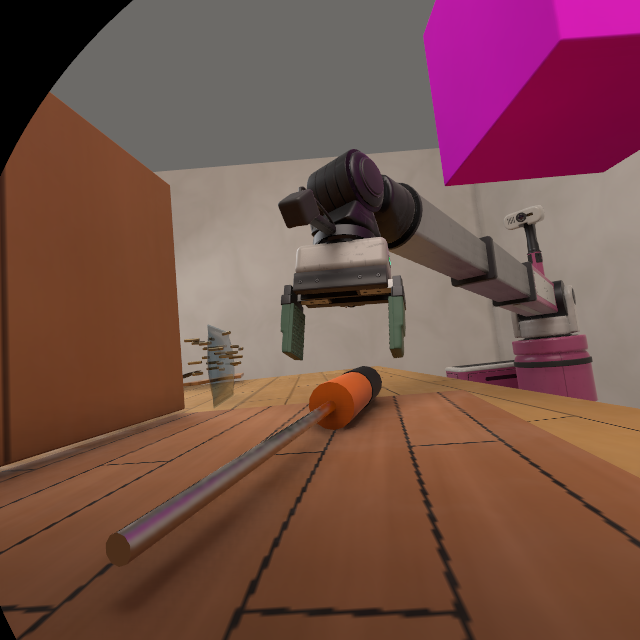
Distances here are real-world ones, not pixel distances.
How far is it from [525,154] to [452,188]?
10.587ft

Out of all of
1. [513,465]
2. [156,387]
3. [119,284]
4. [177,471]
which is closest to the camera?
[513,465]

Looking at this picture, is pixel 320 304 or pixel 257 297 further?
pixel 257 297

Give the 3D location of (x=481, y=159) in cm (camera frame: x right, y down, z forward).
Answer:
(16.9, -16.8, 37.0)

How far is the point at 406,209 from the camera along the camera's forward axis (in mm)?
440

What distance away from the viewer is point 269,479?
172mm

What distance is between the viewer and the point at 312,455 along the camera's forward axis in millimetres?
205

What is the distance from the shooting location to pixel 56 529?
5.49 inches

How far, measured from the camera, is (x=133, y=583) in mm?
98

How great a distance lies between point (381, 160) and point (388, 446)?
346.5 centimetres

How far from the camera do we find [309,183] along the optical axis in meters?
0.401

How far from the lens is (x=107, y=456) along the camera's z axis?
25.7 cm

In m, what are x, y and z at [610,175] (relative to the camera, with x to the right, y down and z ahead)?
(1.525, -0.759, 1.854)

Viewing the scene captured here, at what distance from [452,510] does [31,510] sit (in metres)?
0.185

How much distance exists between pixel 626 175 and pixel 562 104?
6.750ft

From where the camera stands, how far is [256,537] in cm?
11.7

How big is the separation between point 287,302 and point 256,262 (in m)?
2.868

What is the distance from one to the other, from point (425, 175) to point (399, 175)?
24.2 cm

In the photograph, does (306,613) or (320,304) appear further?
(320,304)

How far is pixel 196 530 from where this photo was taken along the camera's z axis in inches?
4.97

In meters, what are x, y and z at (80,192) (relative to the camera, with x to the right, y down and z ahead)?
(-0.219, -0.117, 0.324)

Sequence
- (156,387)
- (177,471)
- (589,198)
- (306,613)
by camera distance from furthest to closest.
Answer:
(589,198) → (156,387) → (177,471) → (306,613)

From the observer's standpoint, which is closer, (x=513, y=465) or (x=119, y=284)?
(x=513, y=465)
